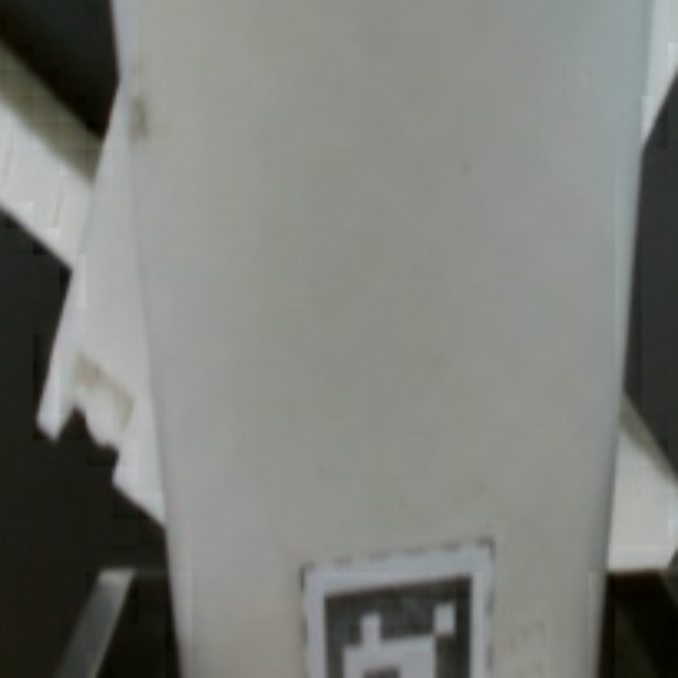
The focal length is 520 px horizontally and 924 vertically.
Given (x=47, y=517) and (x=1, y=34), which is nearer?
(x=1, y=34)

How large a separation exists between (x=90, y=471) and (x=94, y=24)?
0.393 ft

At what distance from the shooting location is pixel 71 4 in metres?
0.215

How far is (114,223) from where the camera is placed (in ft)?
0.321

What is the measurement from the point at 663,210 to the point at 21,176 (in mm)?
267

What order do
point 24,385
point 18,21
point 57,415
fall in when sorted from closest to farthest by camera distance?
point 57,415
point 18,21
point 24,385

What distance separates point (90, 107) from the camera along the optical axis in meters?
0.222

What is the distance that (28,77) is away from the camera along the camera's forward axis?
0.212 meters

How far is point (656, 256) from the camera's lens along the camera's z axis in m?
0.234

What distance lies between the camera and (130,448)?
0.351ft

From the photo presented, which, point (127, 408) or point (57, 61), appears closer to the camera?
point (127, 408)

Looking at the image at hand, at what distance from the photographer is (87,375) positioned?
103 mm

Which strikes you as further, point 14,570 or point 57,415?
point 14,570

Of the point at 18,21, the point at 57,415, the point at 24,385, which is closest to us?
the point at 57,415

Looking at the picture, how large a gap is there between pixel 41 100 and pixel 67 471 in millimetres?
105

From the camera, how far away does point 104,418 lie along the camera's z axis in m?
0.105

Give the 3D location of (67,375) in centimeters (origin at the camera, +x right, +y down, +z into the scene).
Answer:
(-5.2, 0.4, 10.2)

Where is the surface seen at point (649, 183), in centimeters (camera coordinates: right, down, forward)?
(13.7, -3.9, 22.7)

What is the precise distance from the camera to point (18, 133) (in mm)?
202

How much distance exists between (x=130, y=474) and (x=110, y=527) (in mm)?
181

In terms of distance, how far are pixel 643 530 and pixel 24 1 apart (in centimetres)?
24.0

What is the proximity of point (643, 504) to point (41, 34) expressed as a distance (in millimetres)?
233

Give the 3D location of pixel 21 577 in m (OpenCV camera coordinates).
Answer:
(-0.163, 0.069, 0.275)
